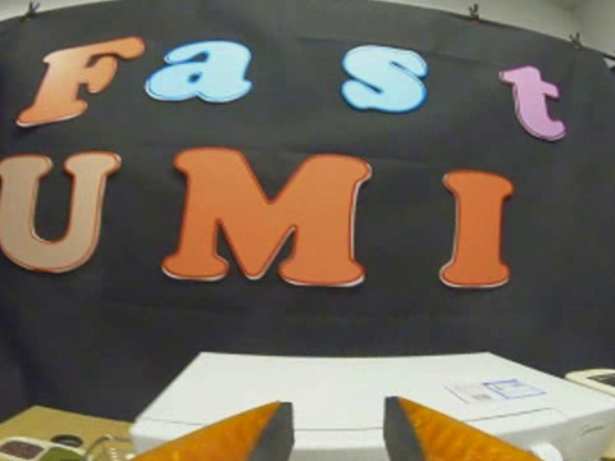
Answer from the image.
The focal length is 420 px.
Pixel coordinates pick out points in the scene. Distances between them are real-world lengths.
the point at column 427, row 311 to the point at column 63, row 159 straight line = 83.0cm.
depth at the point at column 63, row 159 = 76.3cm.
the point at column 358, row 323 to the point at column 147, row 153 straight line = 56.1cm.
